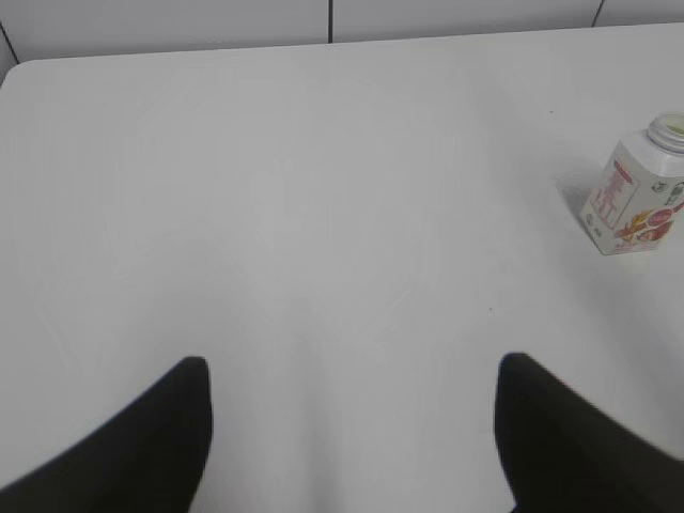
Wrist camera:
**For this image, is the camera closer to the spot at (348, 262) or not, when compared with the spot at (473, 67)?
A) No
B) Yes**
B

**From this vantage point, how far off is the spot at (523, 250)?
A) 46.7 centimetres
B) 21.3 centimetres
C) 9.7 centimetres**
A

**Can you tell how far the spot at (616, 180) is from the camera?
A) 43.9 centimetres
B) 91.4 centimetres**
A

**Estimate the camera's range to the spot at (223, 437).
A) 65.5 centimetres
B) 35.1 centimetres
C) 229.0 centimetres
D) 122.5 centimetres**
B

**Between the spot at (616, 180) and the spot at (473, 67), how far is it?
A) 17.7 centimetres
B) 28.9 centimetres
C) 47.3 centimetres**
B

**need distance the spot at (523, 250) to the spot at (348, 262)
A) 8.4 centimetres
B) 4.5 centimetres
C) 15.5 centimetres**
C

**Tell me the distance between the camera and the spot at (184, 352).
A) 39.2 centimetres
B) 58.6 centimetres**
A

